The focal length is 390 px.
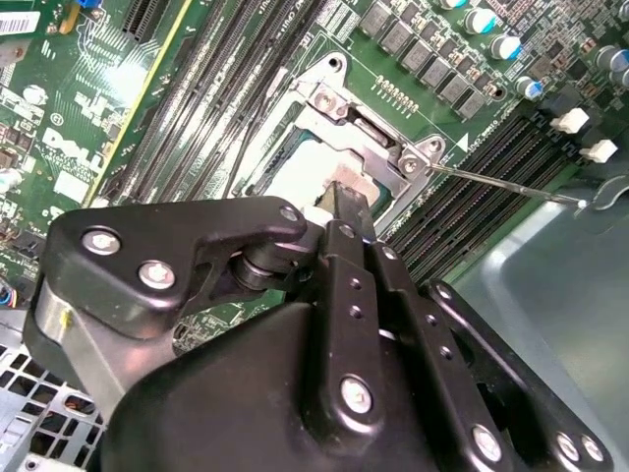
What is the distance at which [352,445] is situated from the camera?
0.061 meters

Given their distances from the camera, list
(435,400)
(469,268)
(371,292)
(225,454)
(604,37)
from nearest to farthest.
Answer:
(225,454) < (435,400) < (371,292) < (604,37) < (469,268)

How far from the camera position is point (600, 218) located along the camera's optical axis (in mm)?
165

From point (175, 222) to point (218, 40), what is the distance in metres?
0.095

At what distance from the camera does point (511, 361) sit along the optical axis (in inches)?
4.15

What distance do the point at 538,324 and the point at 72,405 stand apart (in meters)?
0.271

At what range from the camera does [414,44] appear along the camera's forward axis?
0.147m

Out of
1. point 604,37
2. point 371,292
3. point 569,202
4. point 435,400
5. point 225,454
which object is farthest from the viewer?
point 569,202

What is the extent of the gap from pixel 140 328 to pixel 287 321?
0.098 feet

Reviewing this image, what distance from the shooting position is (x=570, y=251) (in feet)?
0.555

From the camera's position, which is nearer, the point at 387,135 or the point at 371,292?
the point at 371,292

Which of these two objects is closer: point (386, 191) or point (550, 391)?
point (550, 391)

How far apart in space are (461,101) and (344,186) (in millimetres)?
60

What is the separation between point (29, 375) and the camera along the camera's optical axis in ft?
0.793

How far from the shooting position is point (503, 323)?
0.175 meters

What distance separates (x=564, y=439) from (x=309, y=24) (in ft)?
0.495

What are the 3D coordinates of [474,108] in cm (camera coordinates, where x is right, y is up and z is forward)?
(6.6, 5.1, 15.9)

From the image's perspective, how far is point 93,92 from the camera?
0.161m

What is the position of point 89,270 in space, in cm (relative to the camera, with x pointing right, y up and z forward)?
(-3.9, -0.7, 6.7)

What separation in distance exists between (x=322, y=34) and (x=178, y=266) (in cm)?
11.5

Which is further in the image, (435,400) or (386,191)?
(386,191)

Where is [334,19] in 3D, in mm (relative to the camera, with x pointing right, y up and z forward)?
(8, 82, 148)

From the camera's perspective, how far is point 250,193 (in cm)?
18.0
